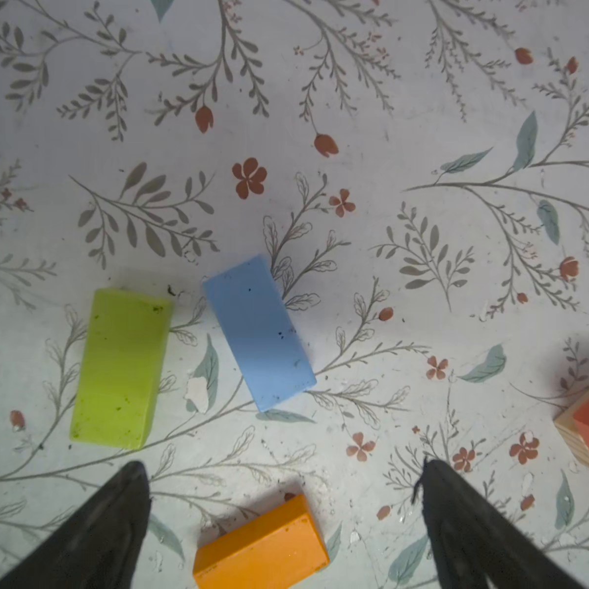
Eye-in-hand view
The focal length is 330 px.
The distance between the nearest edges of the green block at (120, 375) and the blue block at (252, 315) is 1.4 cm.
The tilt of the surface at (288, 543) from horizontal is 2°.
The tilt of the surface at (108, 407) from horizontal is 0°.
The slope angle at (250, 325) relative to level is 2°.
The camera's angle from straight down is 9°.
